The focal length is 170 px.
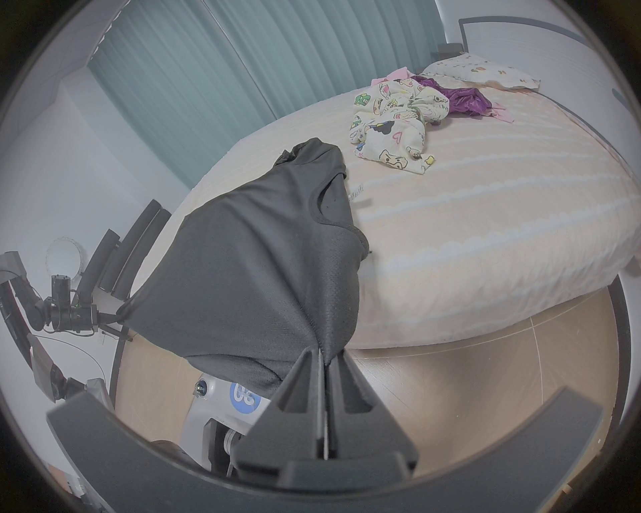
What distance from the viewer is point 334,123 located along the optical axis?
505 millimetres

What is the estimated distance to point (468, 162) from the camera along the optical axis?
203mm

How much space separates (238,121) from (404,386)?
2.259 m

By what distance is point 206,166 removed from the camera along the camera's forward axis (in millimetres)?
1787

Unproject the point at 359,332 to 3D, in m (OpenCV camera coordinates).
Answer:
(0.050, 0.097, 0.210)

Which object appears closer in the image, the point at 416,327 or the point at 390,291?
the point at 390,291

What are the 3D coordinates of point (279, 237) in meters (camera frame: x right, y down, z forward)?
(-0.055, -0.026, 0.228)

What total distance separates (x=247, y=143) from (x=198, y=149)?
1.260 metres

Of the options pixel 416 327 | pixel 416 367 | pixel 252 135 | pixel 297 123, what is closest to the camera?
pixel 416 327

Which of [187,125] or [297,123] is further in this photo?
[187,125]

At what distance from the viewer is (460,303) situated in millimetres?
154

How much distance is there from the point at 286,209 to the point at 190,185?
2.685 metres

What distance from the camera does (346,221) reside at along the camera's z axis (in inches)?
8.00

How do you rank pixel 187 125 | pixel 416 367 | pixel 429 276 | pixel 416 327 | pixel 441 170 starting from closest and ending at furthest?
pixel 429 276, pixel 416 327, pixel 441 170, pixel 416 367, pixel 187 125

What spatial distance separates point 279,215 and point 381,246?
0.155 meters

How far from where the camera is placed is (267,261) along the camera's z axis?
21.2 centimetres

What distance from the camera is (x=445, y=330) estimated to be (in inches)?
7.71

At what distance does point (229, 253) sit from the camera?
25.5 cm

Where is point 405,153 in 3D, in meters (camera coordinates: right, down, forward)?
(0.144, -0.173, 0.245)

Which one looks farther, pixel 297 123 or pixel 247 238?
pixel 297 123

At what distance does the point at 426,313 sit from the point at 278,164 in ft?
1.520

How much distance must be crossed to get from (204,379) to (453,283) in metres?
0.578

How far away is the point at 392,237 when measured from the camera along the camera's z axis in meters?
0.190
